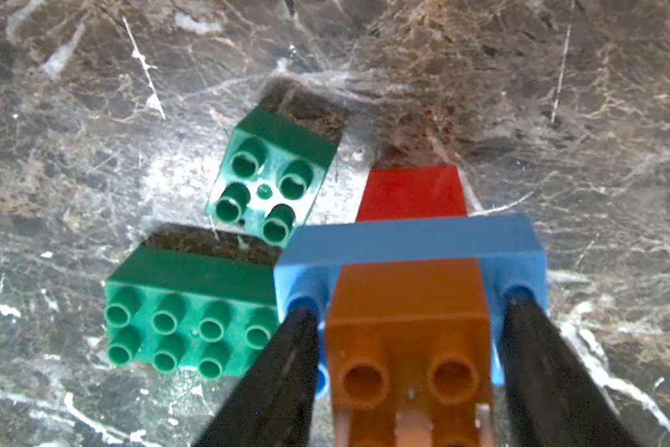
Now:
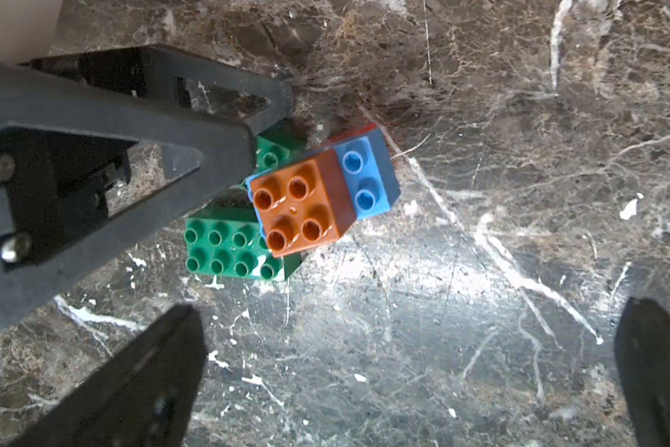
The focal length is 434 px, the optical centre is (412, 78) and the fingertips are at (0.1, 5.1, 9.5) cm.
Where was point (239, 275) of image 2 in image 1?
[199, 371]
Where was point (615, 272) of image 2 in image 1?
out of view
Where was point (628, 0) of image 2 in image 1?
out of view
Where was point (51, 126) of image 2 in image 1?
out of view
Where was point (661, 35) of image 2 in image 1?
out of view
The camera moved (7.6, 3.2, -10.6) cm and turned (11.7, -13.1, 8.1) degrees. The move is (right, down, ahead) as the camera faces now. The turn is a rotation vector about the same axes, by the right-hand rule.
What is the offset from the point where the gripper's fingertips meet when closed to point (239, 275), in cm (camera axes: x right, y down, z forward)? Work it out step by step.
Match in image 1: (199, 371)
Lens distortion: small
Corrected for the turn = (199, 371) rotated by (-11.7, 13.1, -8.1) degrees = (337, 516)
Disparity in y = 516 - 275 = 241 px
Pixels from centre = 516 - 78 = 438 px
Depth = (focal length × move down - pixels from centre × move ahead) / disparity = (434 × 3.2 - 438 × (-10.6)) / 241 = (1388.8 - (-4642.8)) / 241 = 6031.6 / 241 = 25.0 cm
Right of the camera ≈ -10.0 cm
Down from the camera ≈ 10.6 cm
Offset = (right, down, depth) - fingertips = (-10.0, 10.6, 25.0) - (0.1, 5.1, 9.5) = (-10.1, 5.5, 15.5) cm
Between the fingers? no
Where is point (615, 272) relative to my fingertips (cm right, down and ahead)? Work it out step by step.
Match in image 1: out of view, so can't triangulate
Depth ≈ 22.4 cm
Right of the camera ≈ 10.5 cm
Down from the camera ≈ 9.3 cm
Offset = (right, down, depth) - fingertips = (10.5, 9.3, 22.4) - (0.1, 5.1, 9.5) = (10.4, 4.2, 12.9) cm
Between the fingers? no
